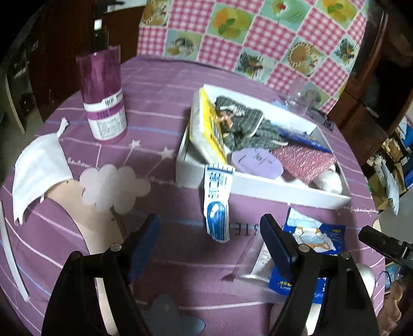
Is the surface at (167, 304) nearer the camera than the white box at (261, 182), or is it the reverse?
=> surface at (167, 304)
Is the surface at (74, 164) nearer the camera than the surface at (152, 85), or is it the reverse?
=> surface at (74, 164)
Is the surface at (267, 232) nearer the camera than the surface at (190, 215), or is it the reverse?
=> surface at (267, 232)
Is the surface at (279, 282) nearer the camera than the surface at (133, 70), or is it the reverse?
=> surface at (279, 282)
